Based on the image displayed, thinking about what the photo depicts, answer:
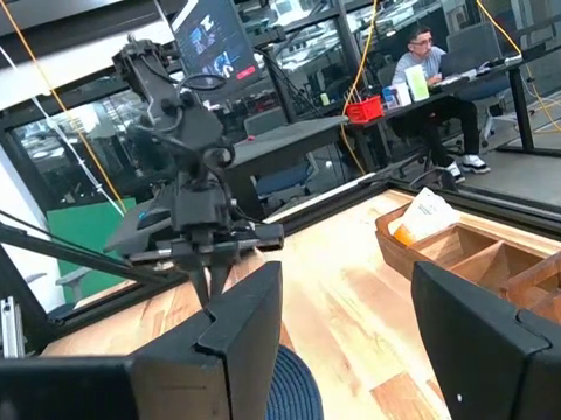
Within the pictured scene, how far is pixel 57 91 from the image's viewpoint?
3702 mm

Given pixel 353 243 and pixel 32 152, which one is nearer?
pixel 353 243

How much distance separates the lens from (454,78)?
2601mm

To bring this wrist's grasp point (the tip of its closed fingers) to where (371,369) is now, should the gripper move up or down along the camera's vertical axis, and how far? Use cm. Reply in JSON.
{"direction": "down", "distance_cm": 12.7}

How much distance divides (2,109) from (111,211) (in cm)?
134.3

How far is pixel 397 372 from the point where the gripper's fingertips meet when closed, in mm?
258

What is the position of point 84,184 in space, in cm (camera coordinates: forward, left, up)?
(381.7, 186.4, 24.2)

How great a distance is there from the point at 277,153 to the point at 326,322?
2.643ft

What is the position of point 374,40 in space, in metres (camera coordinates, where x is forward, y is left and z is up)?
(3.579, -0.915, 1.647)

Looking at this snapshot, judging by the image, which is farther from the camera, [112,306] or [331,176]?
[331,176]

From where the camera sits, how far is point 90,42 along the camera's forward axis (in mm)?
3654

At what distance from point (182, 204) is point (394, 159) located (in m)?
3.38

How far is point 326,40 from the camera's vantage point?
3.70 meters

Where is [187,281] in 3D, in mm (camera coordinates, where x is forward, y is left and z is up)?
(772, 181, -143)

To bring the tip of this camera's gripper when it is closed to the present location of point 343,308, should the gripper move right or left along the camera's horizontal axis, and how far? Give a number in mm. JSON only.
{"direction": "right", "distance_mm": 54}

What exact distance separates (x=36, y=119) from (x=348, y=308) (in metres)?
4.12

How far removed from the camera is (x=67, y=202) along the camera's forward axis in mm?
3825

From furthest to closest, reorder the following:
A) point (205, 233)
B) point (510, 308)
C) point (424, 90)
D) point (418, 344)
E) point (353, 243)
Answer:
point (424, 90) > point (353, 243) > point (205, 233) > point (418, 344) > point (510, 308)

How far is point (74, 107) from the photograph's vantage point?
3.72 meters

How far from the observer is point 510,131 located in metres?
3.64

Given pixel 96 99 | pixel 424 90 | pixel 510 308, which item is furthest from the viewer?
pixel 96 99

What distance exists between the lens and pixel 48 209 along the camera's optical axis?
3795 mm

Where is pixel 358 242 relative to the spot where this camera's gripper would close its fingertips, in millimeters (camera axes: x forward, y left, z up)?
(509, -108, -34)

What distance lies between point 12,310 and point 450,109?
3.02 m

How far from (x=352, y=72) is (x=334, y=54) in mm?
259

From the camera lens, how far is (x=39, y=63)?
3.66 m
